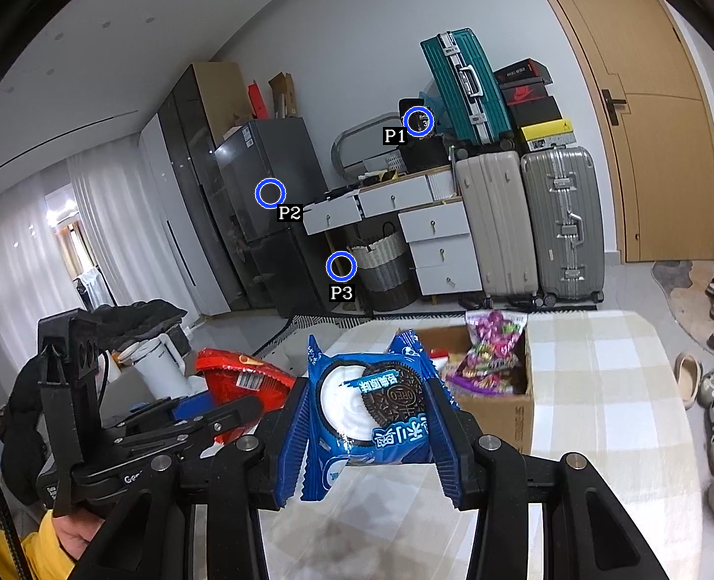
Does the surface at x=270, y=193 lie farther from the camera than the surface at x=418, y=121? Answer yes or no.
Yes.

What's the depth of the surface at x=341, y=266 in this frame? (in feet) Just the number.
6.3

